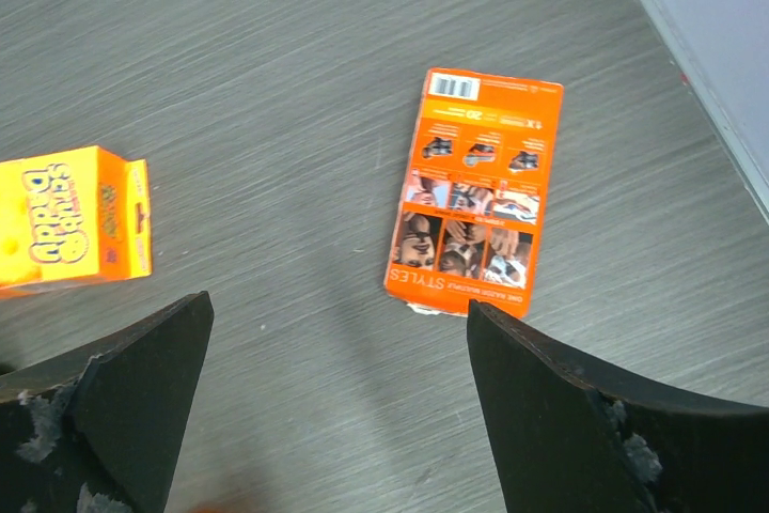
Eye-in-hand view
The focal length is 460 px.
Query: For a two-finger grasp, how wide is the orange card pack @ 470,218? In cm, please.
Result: 10.0 centimetres
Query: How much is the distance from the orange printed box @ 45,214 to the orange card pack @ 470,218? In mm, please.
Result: 325 millimetres
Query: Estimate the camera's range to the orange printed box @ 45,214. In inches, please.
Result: 14.0 inches
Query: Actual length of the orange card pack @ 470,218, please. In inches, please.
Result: 7.1 inches
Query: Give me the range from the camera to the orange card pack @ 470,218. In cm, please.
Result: 33.2 centimetres
